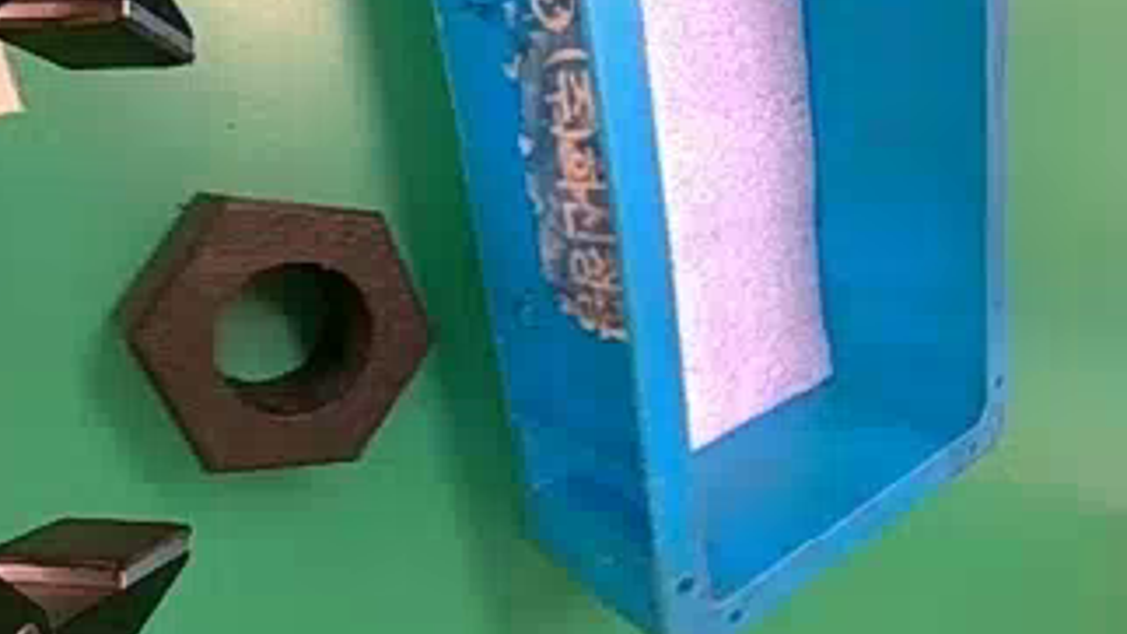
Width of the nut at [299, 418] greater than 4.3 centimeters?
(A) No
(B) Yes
B
